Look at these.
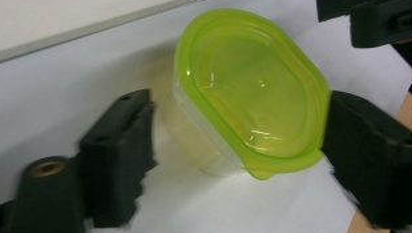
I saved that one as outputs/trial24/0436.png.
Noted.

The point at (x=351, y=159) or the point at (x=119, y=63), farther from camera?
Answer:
point at (x=119, y=63)
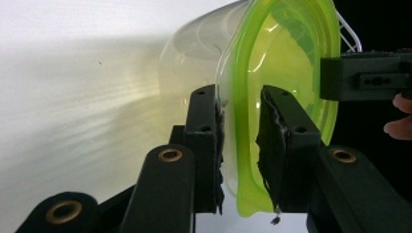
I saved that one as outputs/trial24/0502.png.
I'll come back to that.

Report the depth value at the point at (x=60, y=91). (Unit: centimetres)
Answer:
16.3
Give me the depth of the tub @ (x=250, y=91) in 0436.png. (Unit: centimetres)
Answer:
15.9
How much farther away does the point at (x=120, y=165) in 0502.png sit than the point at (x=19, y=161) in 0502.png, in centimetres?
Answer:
3.1
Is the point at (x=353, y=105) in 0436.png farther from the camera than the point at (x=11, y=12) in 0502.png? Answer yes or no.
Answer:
no
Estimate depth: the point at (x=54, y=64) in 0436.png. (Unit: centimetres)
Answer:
17.2
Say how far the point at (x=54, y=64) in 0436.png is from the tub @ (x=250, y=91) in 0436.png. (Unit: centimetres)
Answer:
11.7
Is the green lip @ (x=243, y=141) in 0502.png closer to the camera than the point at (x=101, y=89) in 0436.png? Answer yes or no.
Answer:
yes
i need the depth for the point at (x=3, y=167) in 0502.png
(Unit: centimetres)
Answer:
14.0
